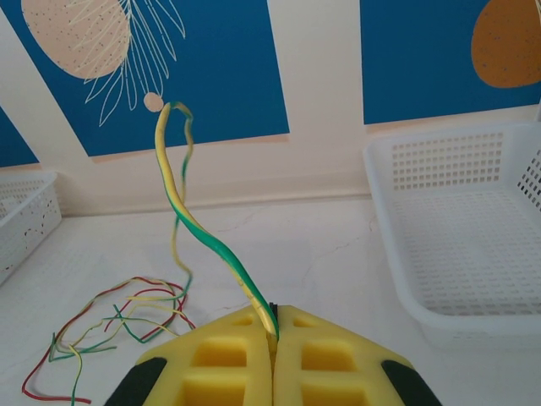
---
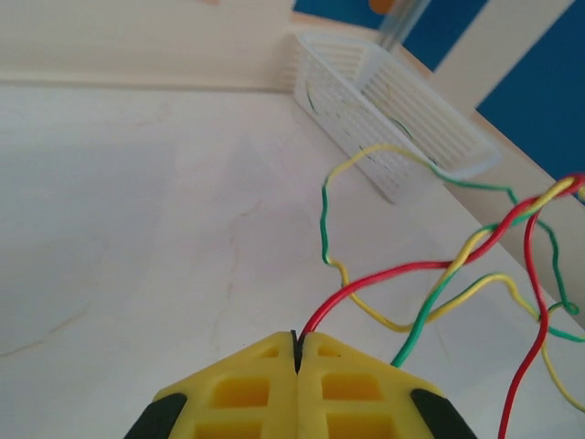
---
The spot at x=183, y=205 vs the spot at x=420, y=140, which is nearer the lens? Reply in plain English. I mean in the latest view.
The spot at x=183, y=205, by the look of it.
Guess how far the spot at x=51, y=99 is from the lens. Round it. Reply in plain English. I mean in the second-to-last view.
Roughly 0.60m.
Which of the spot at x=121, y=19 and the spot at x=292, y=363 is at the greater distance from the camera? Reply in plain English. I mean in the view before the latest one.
The spot at x=121, y=19 is further away.
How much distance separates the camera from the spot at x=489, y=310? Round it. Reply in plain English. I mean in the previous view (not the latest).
Roughly 0.38m from the viewpoint.
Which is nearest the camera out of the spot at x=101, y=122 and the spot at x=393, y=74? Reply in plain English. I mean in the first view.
The spot at x=393, y=74 is closer.
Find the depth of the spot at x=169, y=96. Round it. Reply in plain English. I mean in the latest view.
Somewhere near 0.49m.
